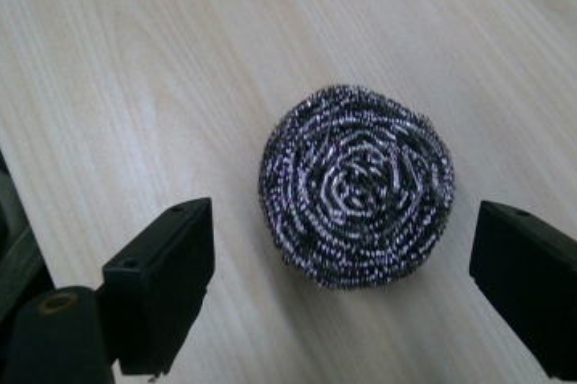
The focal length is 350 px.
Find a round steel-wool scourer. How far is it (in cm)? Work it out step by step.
Pixel: (357, 172)
Edge pixels: (265, 149), (441, 233)
Apparent size = sqrt((441 - 265)^2 + (233 - 149)^2) = 195 px
True size ≈ 5.6 cm
Depth = focal length * true size / apparent size = 350 * 5.6 / 195 = 10.1 cm
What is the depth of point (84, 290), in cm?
6.3
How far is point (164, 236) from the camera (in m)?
0.07
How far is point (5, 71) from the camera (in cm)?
14.8
